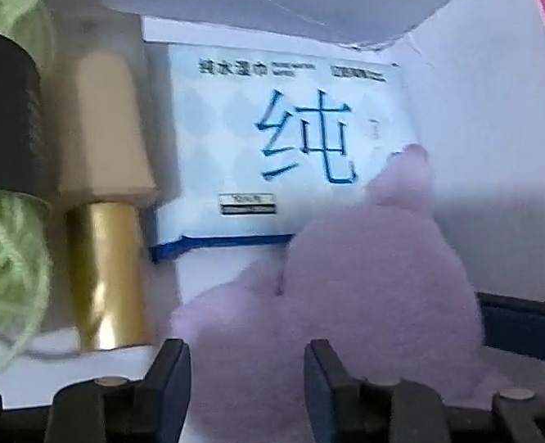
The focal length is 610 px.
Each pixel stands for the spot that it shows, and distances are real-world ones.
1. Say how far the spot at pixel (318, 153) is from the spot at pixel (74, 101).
roughly 9.5 cm
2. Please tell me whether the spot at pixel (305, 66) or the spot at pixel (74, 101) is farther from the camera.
the spot at pixel (305, 66)
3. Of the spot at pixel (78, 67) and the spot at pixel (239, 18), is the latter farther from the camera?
yes
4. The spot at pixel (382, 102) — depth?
roughly 24.7 cm
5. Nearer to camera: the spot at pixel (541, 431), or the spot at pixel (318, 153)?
the spot at pixel (541, 431)
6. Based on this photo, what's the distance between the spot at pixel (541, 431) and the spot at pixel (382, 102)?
roughly 18.0 cm
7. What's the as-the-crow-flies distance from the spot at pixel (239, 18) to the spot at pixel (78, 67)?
roughly 8.1 cm
